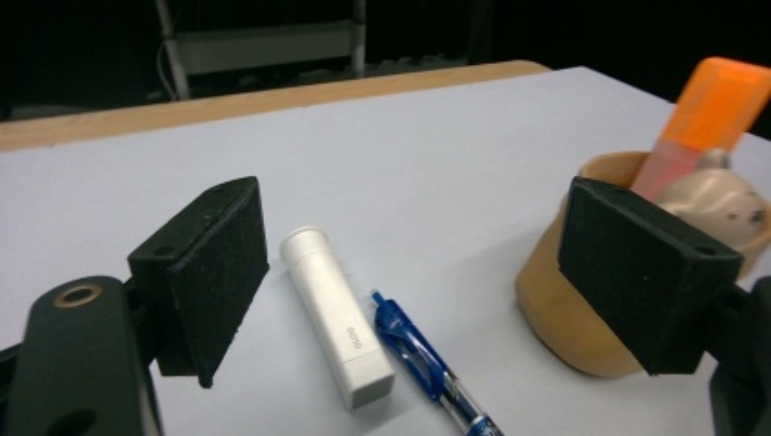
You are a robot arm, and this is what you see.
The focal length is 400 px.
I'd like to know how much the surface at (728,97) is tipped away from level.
About 73 degrees.

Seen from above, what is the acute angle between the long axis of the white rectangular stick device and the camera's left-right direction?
About 62 degrees.

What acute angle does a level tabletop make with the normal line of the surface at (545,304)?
About 10 degrees.

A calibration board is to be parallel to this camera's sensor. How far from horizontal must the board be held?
About 51 degrees.

